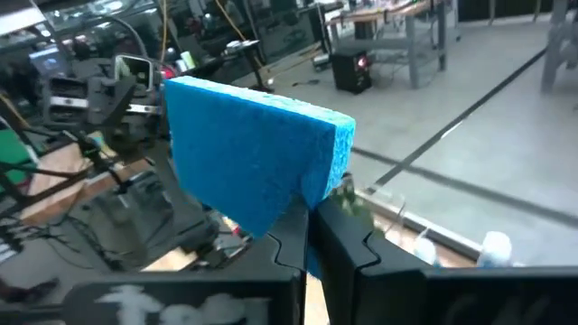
Query: The spot at pixel (323, 139) and the spot at pixel (370, 24): which is further from the camera?
Result: The spot at pixel (370, 24)
Query: Range to the spot at pixel (576, 68) (cm)? Round it.
Result: 262 centimetres
Query: How far away does the spot at pixel (430, 19) sit from the point where this was shot (cm)? Round it.
Result: 330 centimetres
Query: Is the gap between the camera and the sponge near (257, 162) smaller than 8 centimetres?
Result: No
Query: Determine the additional camera distance of the spot at pixel (448, 92) over the spot at pixel (51, 180). I need it in cm. Round it.
Result: 145 centimetres
